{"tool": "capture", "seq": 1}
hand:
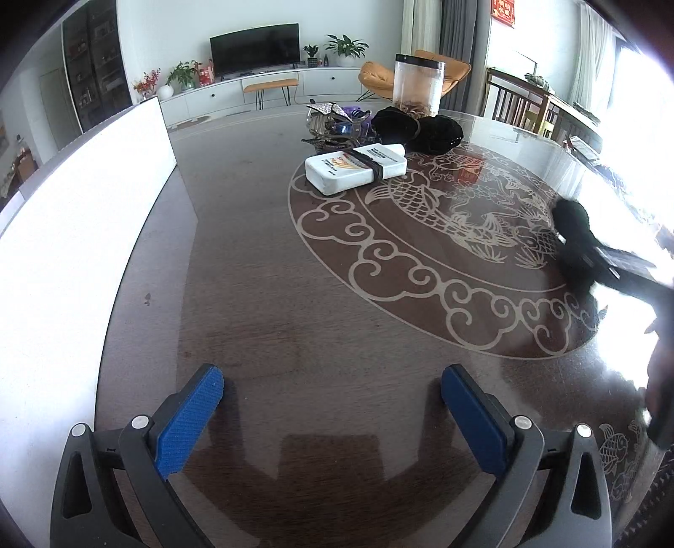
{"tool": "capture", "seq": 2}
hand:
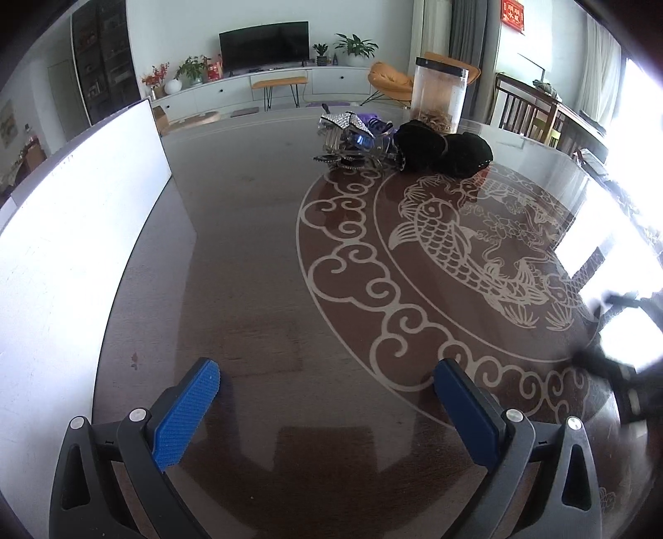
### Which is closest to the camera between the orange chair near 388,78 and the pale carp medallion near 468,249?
The pale carp medallion

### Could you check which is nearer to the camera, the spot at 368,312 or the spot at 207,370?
The spot at 207,370

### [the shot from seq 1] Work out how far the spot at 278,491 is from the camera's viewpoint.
0.084 metres

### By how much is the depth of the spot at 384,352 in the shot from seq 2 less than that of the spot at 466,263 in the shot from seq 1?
0.036 metres

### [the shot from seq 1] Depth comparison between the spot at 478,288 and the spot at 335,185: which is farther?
The spot at 335,185

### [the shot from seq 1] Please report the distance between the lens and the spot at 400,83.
0.320 metres

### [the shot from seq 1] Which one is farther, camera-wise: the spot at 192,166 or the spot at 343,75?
The spot at 343,75

